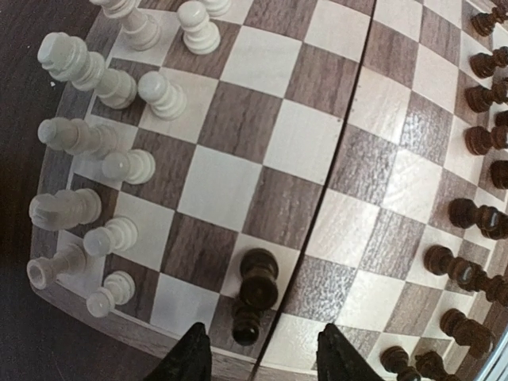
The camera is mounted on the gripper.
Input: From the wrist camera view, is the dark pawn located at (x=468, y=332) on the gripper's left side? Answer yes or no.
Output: no
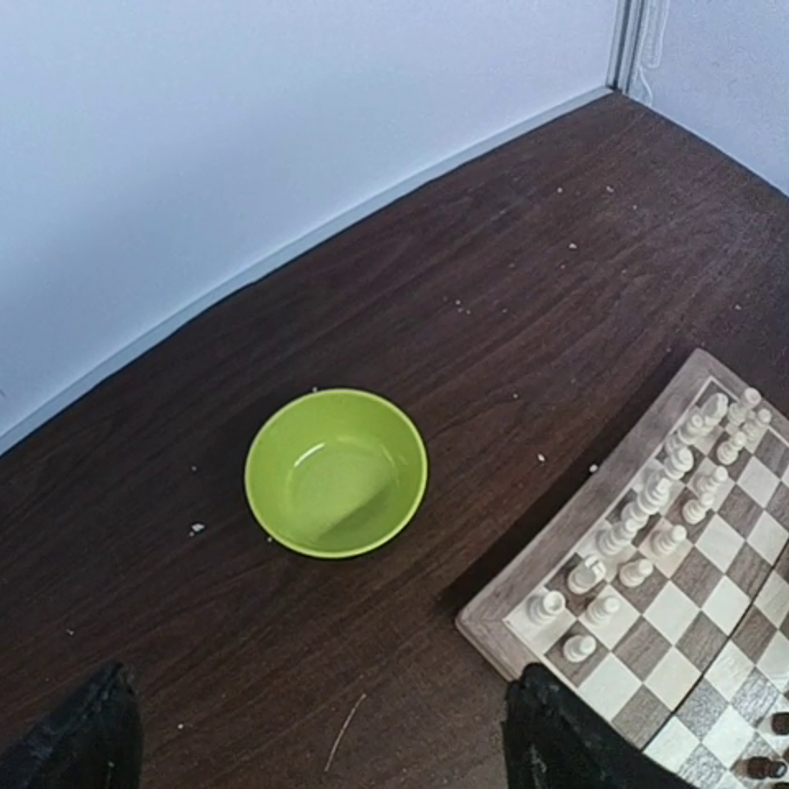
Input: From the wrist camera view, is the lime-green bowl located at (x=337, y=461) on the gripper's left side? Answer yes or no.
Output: no
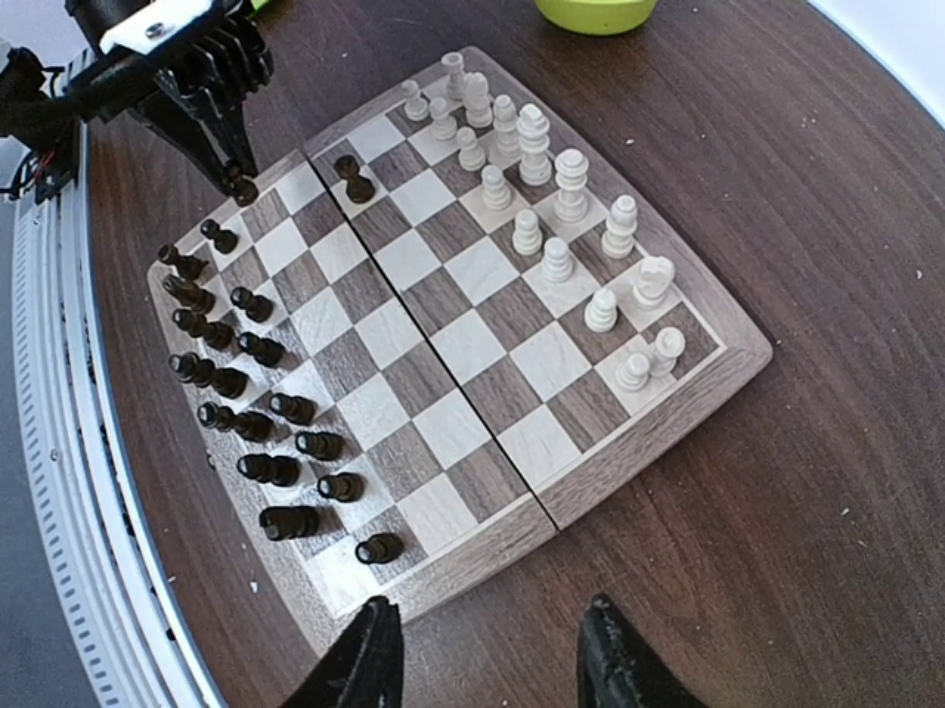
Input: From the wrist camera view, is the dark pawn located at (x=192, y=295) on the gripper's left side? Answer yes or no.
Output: yes
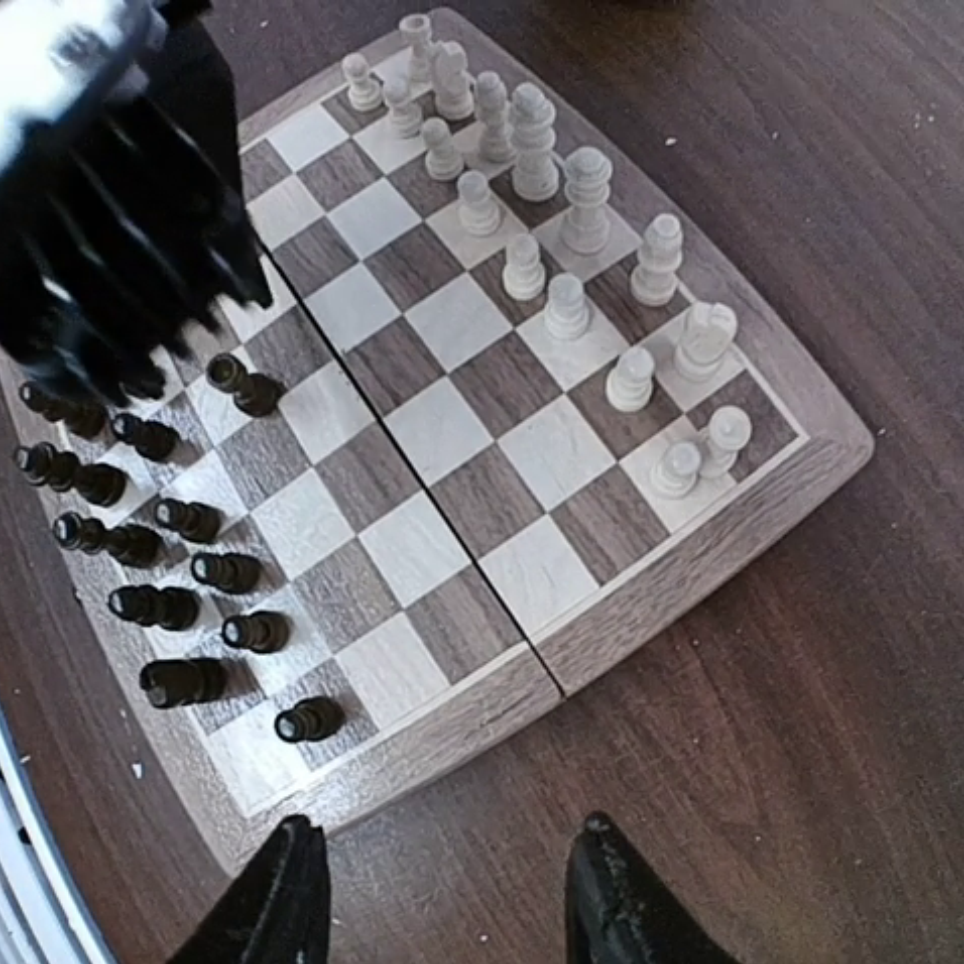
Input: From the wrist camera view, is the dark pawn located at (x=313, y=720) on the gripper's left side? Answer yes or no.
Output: yes
